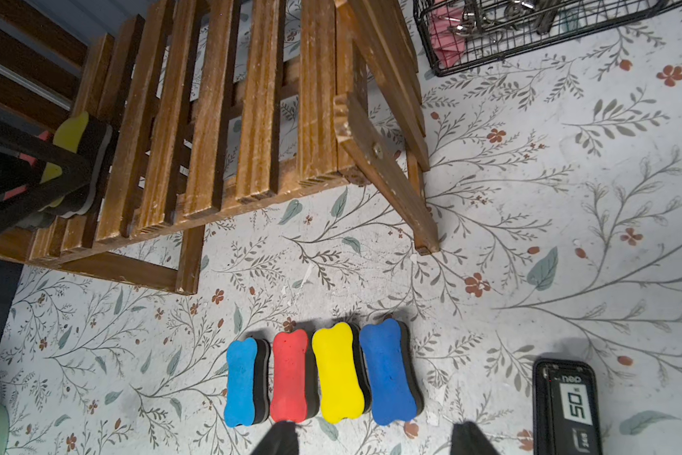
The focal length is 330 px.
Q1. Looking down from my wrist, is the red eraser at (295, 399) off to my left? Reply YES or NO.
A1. YES.

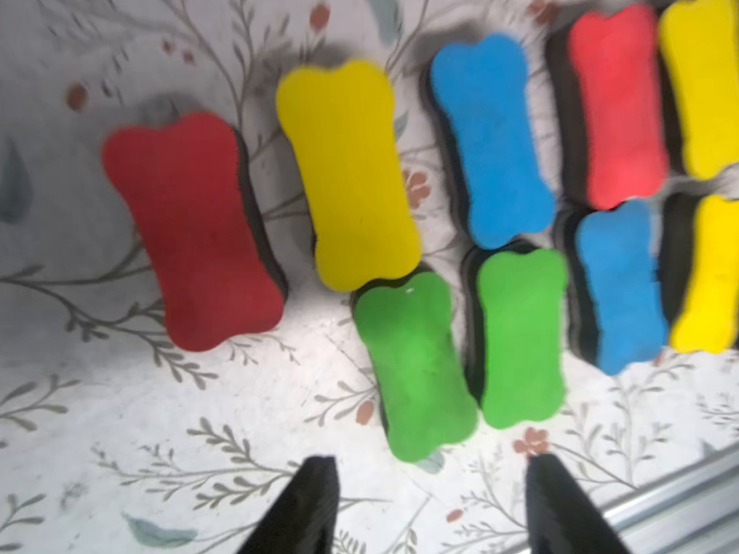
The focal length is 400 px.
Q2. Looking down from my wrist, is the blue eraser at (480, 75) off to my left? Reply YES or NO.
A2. NO.

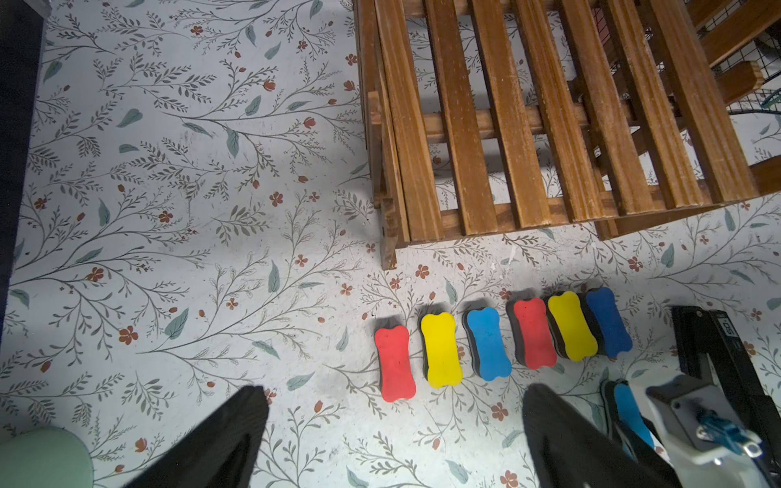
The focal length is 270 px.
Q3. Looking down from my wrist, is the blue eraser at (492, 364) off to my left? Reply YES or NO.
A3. NO.

